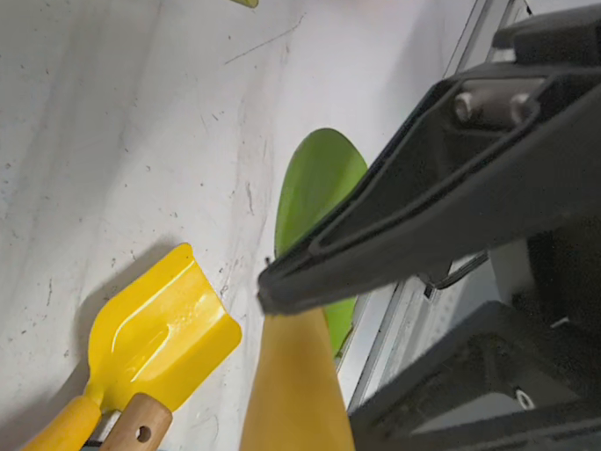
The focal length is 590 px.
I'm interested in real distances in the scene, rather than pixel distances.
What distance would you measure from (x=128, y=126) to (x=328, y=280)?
0.246 metres

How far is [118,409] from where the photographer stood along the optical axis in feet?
0.985

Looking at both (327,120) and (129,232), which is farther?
(327,120)

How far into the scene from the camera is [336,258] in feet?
0.424

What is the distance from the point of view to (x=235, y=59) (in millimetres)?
402

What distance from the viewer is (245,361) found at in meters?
0.373

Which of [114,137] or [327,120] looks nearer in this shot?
[114,137]

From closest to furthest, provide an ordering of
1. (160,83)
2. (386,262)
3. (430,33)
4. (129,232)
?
1. (386,262)
2. (129,232)
3. (160,83)
4. (430,33)

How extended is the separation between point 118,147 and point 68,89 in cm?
4.0

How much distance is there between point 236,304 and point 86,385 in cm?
10.5

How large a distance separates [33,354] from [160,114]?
148 mm

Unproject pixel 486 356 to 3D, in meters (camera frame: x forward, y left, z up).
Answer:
(0.159, -0.048, -0.032)

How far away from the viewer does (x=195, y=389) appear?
0.346 metres

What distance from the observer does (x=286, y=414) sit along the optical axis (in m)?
0.112

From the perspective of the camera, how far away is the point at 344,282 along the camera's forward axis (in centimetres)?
12.9

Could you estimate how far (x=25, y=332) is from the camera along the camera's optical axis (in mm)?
287

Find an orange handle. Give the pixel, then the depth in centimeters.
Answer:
(300, 412), 11.2 centimeters

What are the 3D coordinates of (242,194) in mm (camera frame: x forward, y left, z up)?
(389, 38, 19)
